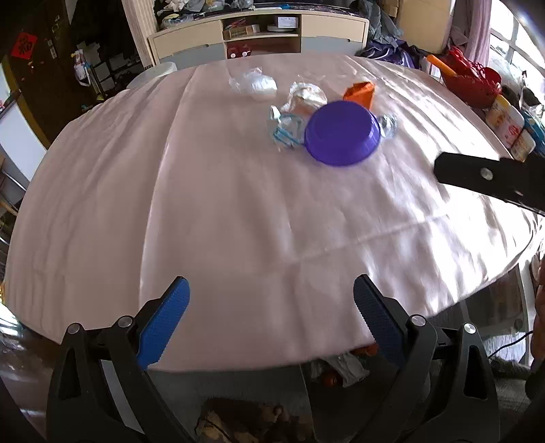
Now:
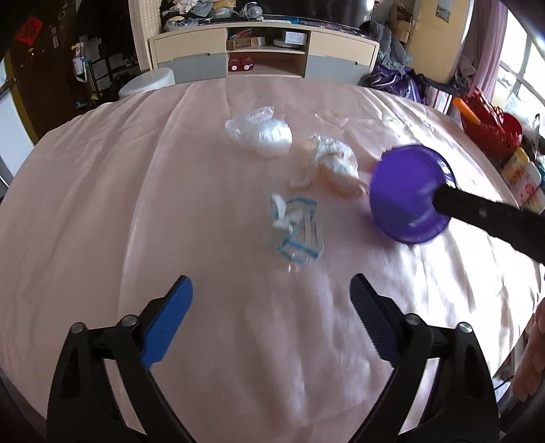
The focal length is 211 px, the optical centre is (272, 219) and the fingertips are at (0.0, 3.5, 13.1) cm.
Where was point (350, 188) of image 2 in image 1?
[319, 110]
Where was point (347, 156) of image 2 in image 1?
[316, 91]
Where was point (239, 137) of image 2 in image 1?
[239, 87]
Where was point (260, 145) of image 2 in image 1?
[254, 92]
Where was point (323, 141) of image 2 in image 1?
[297, 83]
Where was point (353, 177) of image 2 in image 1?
[320, 103]
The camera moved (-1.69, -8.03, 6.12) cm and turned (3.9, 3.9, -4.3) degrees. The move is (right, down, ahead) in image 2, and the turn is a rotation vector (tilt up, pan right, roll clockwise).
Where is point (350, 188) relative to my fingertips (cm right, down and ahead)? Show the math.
Same point in image 1: (319, 110)
Lens distortion: too large to triangulate
Estimated depth ≈ 16.2 cm
Right of the camera ≈ 6.3 cm
Down from the camera ≈ -2.5 cm
Offset = (right, down, depth) − fingertips = (6.3, -2.5, 16.2) − (0.0, 3.5, 13.1) = (6.3, -6.0, 3.1) cm
Would closing now pinch that exact spot? no
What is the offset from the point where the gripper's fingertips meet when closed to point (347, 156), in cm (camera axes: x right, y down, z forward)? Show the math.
Same point in image 1: (316, 91)
Lens distortion: too large to triangulate
Estimated depth ≈ 16.4 cm
Right of the camera ≈ 6.3 cm
Down from the camera ≈ -5.3 cm
Offset = (right, down, depth) − fingertips = (6.3, -5.3, 16.4) − (0.0, 3.5, 13.1) = (6.3, -8.8, 3.3) cm
Would closing now pinch that exact spot? no
